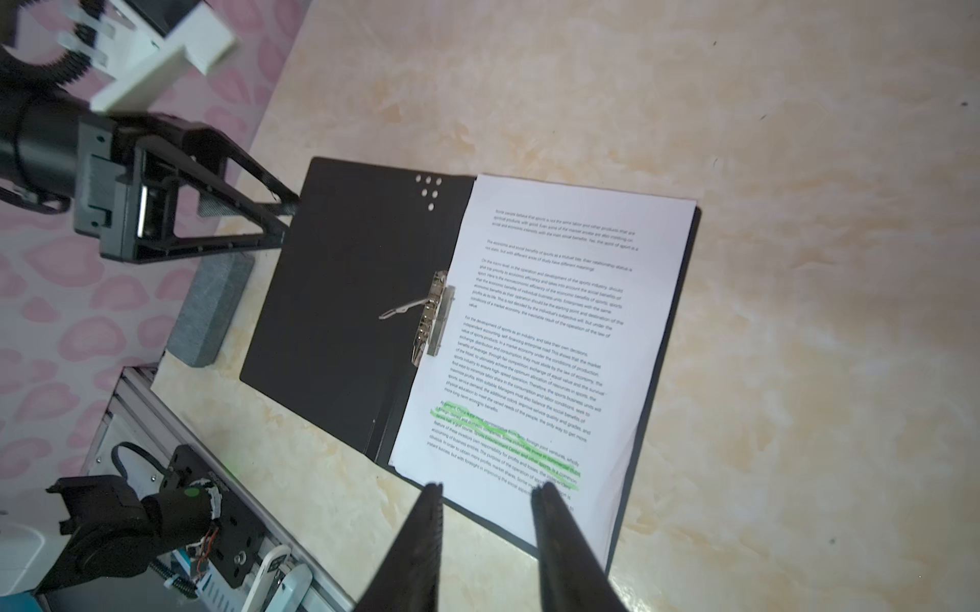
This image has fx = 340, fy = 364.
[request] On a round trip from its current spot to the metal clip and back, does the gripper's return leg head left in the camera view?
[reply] no
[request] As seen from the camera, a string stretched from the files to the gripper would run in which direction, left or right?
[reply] left
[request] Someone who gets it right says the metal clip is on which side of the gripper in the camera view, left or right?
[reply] left
